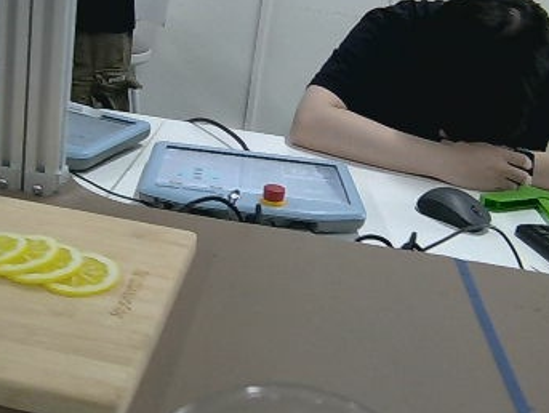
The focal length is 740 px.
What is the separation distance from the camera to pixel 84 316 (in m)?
0.464

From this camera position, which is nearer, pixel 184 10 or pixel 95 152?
pixel 95 152

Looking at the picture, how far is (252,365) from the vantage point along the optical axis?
0.478m

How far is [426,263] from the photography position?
0.674 m

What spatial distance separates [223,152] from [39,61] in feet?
1.693

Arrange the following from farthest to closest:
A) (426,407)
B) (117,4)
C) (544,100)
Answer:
(117,4)
(544,100)
(426,407)

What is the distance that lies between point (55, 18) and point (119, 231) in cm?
18.9

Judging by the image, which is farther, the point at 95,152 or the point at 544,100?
the point at 544,100

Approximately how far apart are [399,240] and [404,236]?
0.072ft

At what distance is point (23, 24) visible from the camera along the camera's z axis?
0.605 meters

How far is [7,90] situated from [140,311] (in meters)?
0.267

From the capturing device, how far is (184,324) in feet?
1.674

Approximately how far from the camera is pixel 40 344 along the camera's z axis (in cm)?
42.9

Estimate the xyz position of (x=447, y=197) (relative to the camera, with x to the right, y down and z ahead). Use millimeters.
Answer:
(246, -14, 1083)

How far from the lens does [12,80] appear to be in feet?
2.045

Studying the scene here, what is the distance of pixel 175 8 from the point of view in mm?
2467

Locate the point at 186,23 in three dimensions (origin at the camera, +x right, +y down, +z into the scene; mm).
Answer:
(-300, -627, 2483)

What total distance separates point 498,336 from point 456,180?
680 mm

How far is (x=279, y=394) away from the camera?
0.896 ft

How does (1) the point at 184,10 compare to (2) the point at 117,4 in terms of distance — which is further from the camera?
(1) the point at 184,10

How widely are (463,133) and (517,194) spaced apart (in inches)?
5.50

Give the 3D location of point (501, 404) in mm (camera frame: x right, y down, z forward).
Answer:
(142, 124, 488)

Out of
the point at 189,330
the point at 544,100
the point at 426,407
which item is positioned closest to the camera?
the point at 426,407
